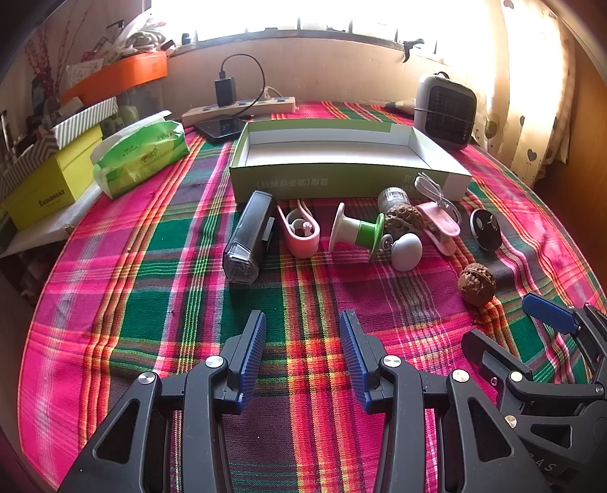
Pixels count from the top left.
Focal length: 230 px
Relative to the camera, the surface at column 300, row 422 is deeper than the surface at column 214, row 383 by 22 millimeters.
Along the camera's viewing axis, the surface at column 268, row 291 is 141 millimeters out.
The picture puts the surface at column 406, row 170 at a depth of 184 millimeters.
